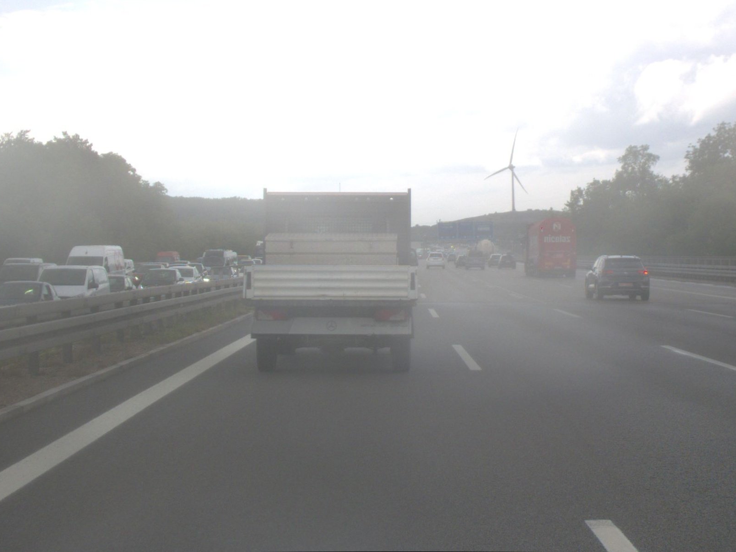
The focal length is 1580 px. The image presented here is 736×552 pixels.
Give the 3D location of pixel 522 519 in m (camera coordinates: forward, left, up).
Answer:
(8.95, -0.88, -1.38)

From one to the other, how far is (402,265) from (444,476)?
8.52 metres

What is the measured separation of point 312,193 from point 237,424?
21.4ft

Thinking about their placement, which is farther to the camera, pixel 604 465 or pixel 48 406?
pixel 48 406

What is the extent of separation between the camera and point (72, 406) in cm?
1542

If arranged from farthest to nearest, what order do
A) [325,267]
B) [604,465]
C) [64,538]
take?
[325,267] > [604,465] > [64,538]

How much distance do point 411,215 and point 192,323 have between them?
8.85 m

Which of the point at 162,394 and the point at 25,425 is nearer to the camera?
the point at 25,425

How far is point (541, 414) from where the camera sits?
14992 mm

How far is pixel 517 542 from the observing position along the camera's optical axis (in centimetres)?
826

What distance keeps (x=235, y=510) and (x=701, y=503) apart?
2846 millimetres

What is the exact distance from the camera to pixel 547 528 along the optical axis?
865cm

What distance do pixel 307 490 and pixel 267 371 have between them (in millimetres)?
7539

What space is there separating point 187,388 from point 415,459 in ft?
21.4

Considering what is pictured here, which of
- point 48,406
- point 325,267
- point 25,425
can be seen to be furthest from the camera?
point 325,267

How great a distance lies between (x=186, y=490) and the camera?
10010 mm

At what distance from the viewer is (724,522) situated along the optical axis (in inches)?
351

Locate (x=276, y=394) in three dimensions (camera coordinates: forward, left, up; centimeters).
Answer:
(1721, 100, -128)

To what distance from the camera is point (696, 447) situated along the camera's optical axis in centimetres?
1220

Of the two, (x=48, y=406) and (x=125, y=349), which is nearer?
(x=48, y=406)

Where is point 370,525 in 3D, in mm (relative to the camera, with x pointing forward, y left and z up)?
(8712, -13, -1370)

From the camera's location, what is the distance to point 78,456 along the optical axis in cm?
1174

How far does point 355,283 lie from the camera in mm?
17285
